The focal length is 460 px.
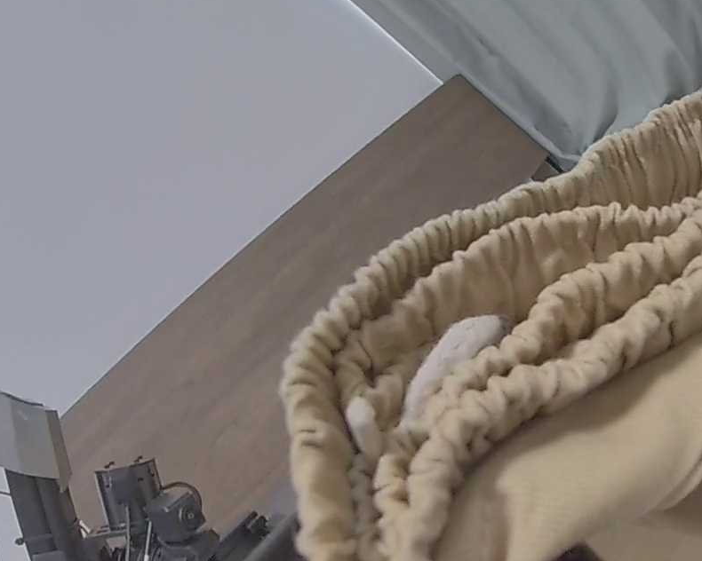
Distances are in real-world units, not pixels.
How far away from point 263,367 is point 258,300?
0.14 metres

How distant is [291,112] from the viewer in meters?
1.22

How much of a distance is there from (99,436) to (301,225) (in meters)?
0.62

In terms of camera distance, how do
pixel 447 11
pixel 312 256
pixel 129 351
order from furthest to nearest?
pixel 447 11, pixel 312 256, pixel 129 351

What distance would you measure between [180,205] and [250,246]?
204 millimetres

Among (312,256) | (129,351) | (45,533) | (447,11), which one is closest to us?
(45,533)

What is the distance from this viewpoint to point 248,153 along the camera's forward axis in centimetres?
115.0

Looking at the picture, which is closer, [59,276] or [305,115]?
[59,276]

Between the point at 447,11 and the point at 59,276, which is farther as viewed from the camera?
the point at 447,11

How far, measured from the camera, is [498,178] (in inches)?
48.83

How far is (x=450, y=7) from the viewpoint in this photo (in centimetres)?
118.2

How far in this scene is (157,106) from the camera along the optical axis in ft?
3.66

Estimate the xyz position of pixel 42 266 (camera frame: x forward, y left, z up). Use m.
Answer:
(0.937, 0.682, 0.015)

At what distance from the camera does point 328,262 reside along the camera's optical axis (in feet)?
3.50

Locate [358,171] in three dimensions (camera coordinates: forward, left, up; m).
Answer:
(1.153, -0.016, 0.274)

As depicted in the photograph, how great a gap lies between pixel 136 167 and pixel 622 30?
4.053 ft

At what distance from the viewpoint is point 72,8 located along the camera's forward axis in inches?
44.08

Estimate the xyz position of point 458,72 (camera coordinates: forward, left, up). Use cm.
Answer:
(131.5, -32.7, 64.5)

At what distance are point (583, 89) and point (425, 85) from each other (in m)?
0.50

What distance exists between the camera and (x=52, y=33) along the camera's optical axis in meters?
1.08

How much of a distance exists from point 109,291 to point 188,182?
1.035ft

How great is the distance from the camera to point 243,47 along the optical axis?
4.039 ft

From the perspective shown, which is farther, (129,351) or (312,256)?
(312,256)
